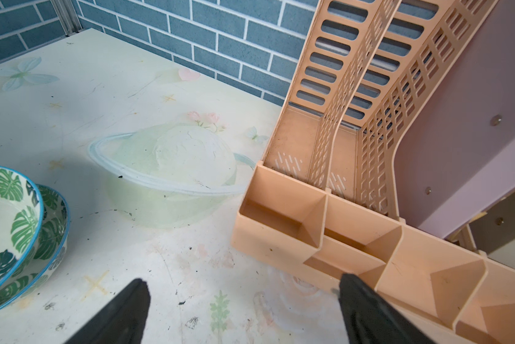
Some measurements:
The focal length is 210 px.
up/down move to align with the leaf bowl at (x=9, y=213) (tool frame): Down: 5.4 cm.
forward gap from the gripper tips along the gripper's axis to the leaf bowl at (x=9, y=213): 11.3 cm.
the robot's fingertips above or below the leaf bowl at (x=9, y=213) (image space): Below.
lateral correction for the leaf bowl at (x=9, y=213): Left: 24.7 cm.
